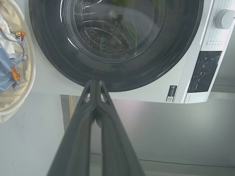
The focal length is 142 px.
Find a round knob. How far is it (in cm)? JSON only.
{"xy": [224, 19], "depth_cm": 39.6}
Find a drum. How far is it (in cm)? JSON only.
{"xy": [117, 28], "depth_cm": 47.6}
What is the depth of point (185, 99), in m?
0.51
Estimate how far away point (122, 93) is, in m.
0.53
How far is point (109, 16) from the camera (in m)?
0.47
